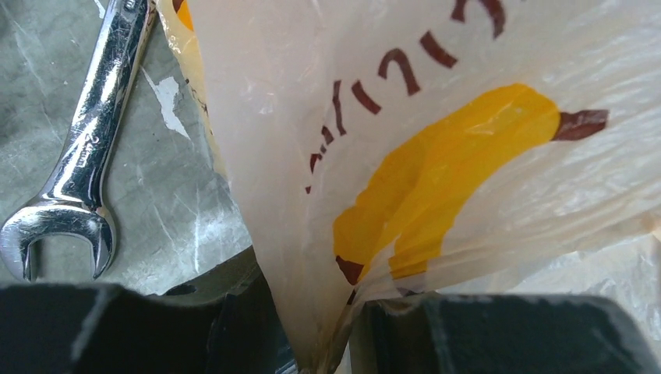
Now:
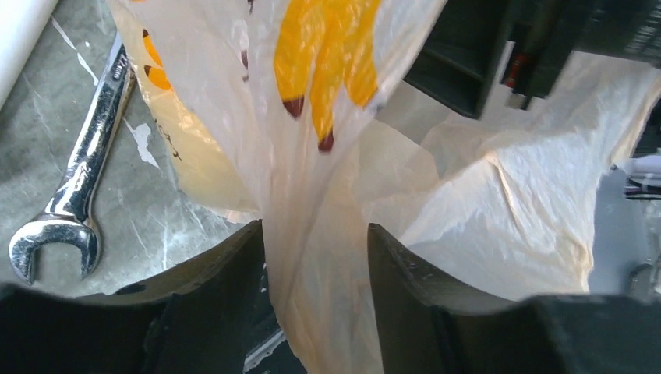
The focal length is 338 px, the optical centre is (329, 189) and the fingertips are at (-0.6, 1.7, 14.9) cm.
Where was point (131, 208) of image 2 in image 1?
[154, 190]
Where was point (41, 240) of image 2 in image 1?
[39, 231]
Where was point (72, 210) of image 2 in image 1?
[77, 194]
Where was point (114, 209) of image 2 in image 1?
[133, 191]
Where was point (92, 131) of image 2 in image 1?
[99, 86]
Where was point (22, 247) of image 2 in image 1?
[15, 240]
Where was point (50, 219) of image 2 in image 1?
[49, 205]
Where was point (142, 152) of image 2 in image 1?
[167, 116]
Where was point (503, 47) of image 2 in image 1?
out of view
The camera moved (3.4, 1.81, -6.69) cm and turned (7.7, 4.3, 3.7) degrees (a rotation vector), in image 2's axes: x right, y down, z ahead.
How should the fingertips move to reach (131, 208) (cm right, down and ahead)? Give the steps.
In image 1: (154, 190)
Lens distortion: small
Without the rotation = (154, 190) rotated by (-7.7, -4.3, -3.7) degrees = (120, 250)
Disparity in y = 250 - 208 = 42 px
Pixels from centre = 250 - 189 = 61 px
Depth = (focal length * move down - pixels from centre * move ahead) / disparity = (338 * 1.81 - 61 * (-6.69)) / 42 = (611.78 - (-408.09)) / 42 = 1019.87 / 42 = 24.3 cm
Right of the camera: about -14.4 cm
Down from the camera: about 1.4 cm
Offset = (right, down, depth) - fingertips = (-14.4, 1.4, 24.3) - (-0.6, 1.7, 14.9) = (-13.8, -0.3, 9.4) cm
Is that point where the fingertips would close? no
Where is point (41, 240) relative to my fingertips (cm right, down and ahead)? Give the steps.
In image 1: (39, 231)
Lens distortion: small
Without the rotation = (39, 231) rotated by (-7.7, -4.3, -3.7) degrees = (-13, 305)
Disparity in y = 305 - 240 = 65 px
Pixels from centre = 305 - 189 = 116 px
Depth = (focal length * move down - pixels from centre * move ahead) / disparity = (338 * 1.81 - 116 * (-6.69)) / 65 = (611.78 - (-776.04)) / 65 = 1387.82 / 65 = 21.4 cm
Right of the camera: about -18.5 cm
Down from the camera: about 3.3 cm
Offset = (right, down, depth) - fingertips = (-18.5, 3.3, 21.4) - (-0.6, 1.7, 14.9) = (-17.9, 1.6, 6.5) cm
Is that point where the fingertips would close? no
